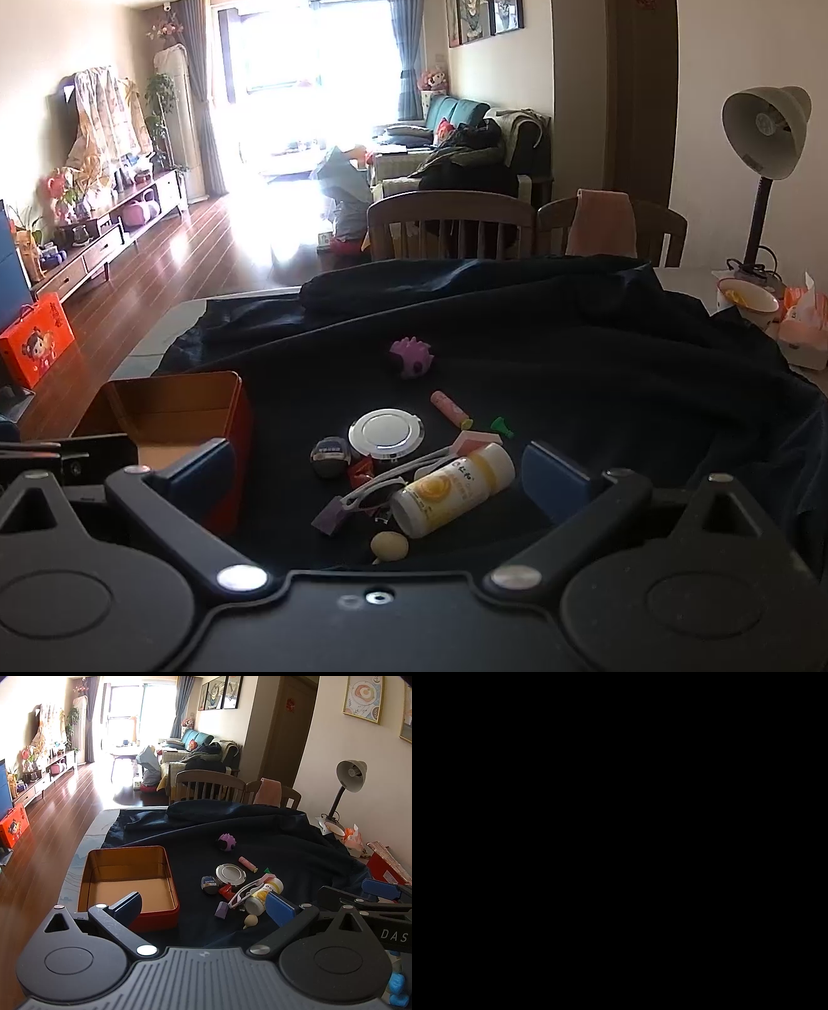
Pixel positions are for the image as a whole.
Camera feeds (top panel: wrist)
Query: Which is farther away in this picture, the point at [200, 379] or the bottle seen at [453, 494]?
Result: point at [200, 379]
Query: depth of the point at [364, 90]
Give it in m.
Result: 4.535
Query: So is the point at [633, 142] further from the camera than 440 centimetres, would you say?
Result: Nope.
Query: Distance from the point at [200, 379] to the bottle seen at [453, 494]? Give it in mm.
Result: 311
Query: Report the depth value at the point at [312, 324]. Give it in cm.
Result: 68.6
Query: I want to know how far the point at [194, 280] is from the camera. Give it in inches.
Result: 113.3
